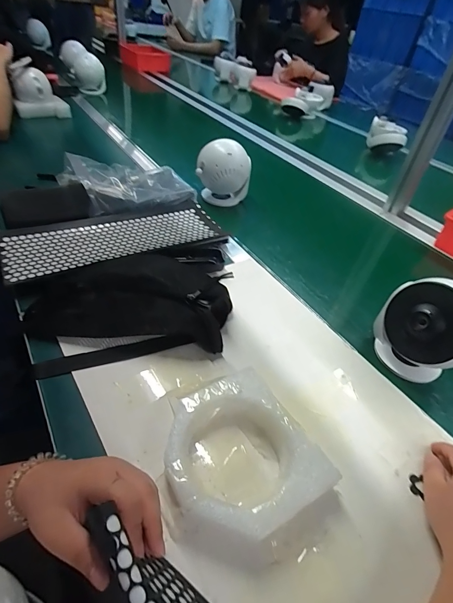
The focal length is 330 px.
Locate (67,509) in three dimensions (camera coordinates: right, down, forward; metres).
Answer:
(-0.120, 0.157, 0.249)

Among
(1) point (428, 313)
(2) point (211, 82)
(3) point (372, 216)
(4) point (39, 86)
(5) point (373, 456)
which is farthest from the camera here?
(2) point (211, 82)

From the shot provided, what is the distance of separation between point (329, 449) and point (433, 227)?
0.679 metres

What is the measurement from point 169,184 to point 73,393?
20.32 inches

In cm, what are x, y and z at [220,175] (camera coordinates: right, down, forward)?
(-1.3, -27.4, 71.8)

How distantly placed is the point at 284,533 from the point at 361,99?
8.898 feet

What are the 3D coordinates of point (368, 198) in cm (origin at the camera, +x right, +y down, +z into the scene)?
(38.1, -27.7, 88.7)

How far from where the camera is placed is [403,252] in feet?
2.681

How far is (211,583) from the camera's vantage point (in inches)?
10.97

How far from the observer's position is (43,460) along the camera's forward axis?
0.990 ft

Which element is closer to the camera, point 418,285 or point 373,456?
point 373,456

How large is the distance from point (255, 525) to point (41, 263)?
1.541 feet

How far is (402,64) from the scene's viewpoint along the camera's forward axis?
6.577ft

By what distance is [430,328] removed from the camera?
1.368 feet

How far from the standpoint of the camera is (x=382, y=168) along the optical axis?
1.141 meters

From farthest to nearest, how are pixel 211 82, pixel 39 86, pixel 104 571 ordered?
pixel 211 82 > pixel 39 86 > pixel 104 571

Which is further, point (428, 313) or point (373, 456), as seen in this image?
point (428, 313)

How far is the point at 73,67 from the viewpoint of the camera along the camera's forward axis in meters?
1.485

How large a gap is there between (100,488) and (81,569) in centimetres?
5.0

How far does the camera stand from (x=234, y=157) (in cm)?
69.9

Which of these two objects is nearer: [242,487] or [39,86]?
[242,487]

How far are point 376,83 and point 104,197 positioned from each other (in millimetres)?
2284

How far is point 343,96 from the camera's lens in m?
2.383
